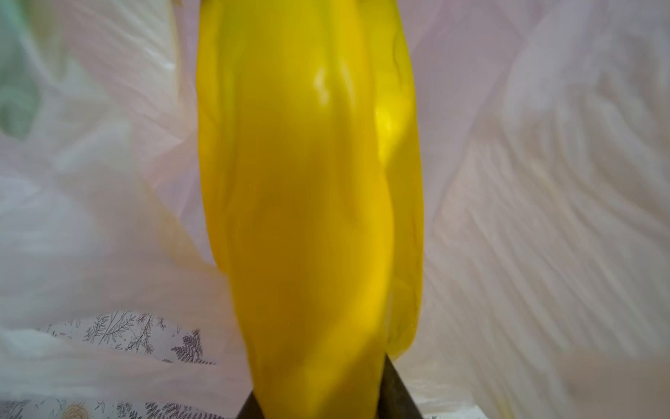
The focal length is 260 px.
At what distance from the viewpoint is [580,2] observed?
256 millimetres

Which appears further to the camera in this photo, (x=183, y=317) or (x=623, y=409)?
(x=183, y=317)

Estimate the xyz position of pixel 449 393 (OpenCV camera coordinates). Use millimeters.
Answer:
(84, 127, 188)

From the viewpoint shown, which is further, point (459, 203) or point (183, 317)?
point (183, 317)

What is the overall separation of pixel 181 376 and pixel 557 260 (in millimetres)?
334

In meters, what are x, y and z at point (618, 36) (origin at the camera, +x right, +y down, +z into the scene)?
(0.252, -0.144, 0.237)

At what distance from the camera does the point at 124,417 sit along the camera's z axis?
24.0 cm

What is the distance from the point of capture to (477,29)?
10.80 inches

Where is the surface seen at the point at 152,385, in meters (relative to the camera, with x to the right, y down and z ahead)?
(-0.177, 0.159, 0.243)

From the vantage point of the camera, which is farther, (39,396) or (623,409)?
(39,396)

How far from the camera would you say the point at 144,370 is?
250 mm

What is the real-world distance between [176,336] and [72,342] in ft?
0.460

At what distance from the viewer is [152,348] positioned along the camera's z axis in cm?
25.5

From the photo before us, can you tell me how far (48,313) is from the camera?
30.0cm

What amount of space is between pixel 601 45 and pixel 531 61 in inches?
2.15

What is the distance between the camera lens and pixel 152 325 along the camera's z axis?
0.262 metres

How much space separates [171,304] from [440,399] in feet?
0.862

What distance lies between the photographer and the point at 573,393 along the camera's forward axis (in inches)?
6.69

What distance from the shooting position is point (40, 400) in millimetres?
267

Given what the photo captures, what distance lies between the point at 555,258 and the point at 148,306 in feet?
1.237
